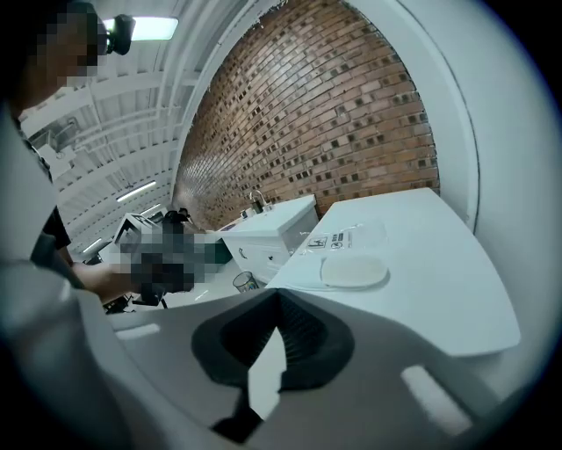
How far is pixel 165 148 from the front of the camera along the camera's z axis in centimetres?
213.6

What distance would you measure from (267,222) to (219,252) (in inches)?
73.45

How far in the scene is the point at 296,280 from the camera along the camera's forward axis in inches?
14.59

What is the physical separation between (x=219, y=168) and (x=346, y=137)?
1.550 m

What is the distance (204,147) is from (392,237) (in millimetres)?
2235

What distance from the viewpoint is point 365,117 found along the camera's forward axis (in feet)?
1.802

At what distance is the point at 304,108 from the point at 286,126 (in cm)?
18.4

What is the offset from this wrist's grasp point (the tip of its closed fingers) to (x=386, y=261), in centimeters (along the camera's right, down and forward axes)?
(29.4, 5.2, 18.1)

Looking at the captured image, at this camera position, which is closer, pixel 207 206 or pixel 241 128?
pixel 241 128

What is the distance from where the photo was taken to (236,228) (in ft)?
3.770

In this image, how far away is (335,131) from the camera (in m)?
0.695

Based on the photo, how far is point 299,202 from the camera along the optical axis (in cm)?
104.4

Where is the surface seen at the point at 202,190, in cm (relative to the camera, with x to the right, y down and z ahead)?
(-150.2, -62.6, 234.5)

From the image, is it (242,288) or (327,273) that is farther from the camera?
(242,288)

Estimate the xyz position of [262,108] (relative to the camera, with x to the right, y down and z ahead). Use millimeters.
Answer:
(-129, -919, 870)

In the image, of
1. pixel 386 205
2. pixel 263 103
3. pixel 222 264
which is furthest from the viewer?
pixel 222 264

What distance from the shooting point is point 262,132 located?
39.19 inches

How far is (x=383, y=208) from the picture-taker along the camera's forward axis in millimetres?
528

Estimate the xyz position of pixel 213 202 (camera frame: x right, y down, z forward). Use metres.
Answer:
(-1.186, -0.357, 2.249)

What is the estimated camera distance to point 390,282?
233 millimetres

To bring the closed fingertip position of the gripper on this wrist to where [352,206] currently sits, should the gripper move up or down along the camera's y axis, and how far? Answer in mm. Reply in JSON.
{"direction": "up", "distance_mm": 140}

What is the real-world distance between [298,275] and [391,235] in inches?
13.40

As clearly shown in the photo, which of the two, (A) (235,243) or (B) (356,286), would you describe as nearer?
(B) (356,286)

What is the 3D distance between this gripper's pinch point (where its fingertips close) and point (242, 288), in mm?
1463

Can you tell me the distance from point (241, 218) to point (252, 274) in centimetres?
68.1

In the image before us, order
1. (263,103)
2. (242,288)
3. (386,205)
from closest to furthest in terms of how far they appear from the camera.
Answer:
(386,205)
(263,103)
(242,288)

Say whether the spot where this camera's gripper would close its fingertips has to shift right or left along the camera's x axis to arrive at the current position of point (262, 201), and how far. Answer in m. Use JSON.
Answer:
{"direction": "left", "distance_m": 0.163}
